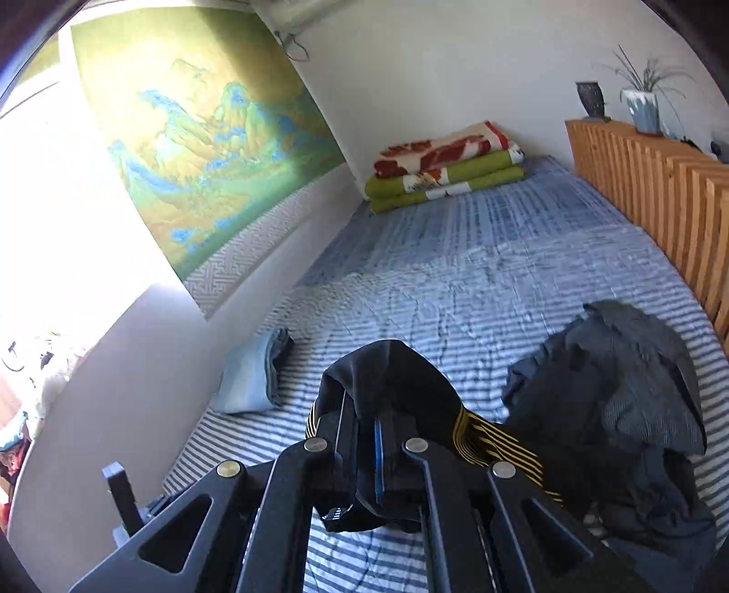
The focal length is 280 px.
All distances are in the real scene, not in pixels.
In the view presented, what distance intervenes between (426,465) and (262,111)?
159.0cm

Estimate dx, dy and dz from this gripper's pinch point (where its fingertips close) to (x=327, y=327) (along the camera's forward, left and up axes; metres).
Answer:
(0.707, 0.116, 0.005)

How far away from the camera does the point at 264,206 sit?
1108mm

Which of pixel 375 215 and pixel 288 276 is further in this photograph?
pixel 375 215

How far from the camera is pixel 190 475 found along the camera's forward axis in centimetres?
56.6

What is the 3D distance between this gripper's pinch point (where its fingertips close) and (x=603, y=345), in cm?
37.5

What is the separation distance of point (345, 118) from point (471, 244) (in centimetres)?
138.0

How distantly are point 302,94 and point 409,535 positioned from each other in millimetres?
2085

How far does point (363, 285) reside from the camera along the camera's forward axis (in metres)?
0.940

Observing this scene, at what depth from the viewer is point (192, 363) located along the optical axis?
80.9 cm

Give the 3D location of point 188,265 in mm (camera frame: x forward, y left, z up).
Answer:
(792, 591, 171)

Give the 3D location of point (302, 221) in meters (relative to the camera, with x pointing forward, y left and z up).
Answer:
(1.308, 0.312, 0.466)

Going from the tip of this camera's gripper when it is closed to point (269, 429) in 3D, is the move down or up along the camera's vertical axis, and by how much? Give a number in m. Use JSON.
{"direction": "down", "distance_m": 0.228}

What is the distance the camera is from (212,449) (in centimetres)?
61.9

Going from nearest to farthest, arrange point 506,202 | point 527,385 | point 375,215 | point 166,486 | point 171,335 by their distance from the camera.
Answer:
point 527,385 → point 166,486 → point 171,335 → point 506,202 → point 375,215

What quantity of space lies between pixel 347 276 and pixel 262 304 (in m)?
0.370

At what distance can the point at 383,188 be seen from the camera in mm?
1401

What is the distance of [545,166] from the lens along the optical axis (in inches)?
44.70

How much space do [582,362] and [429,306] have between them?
1.372 ft

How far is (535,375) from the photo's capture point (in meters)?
0.342

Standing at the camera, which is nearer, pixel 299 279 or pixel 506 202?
pixel 506 202

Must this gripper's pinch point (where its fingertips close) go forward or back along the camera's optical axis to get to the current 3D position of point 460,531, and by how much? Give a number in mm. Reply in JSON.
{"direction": "back", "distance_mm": 86}

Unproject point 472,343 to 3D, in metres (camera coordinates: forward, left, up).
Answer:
(0.527, -0.211, -0.053)

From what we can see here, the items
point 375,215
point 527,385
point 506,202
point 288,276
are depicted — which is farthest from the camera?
point 375,215

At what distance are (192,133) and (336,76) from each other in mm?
1133

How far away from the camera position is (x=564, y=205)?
759 millimetres

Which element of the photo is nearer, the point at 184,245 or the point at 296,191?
the point at 184,245
